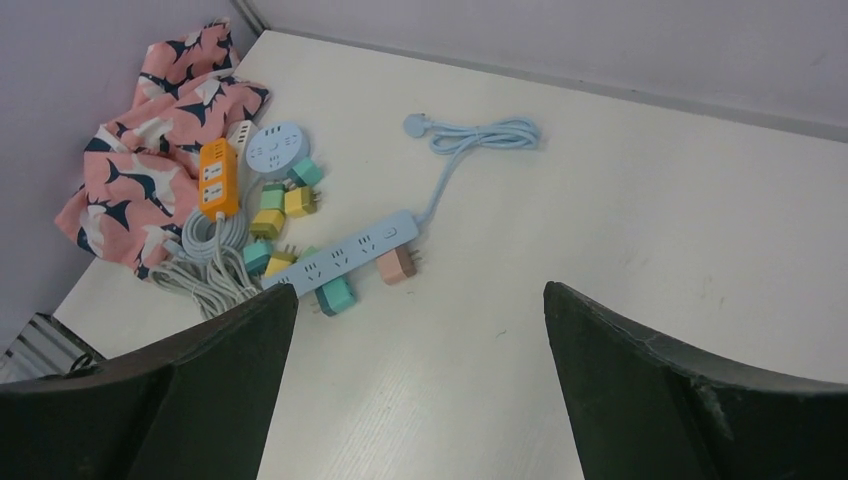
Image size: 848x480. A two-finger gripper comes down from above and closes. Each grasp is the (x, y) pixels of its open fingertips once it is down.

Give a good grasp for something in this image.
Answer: [[453, 121], [483, 153]]

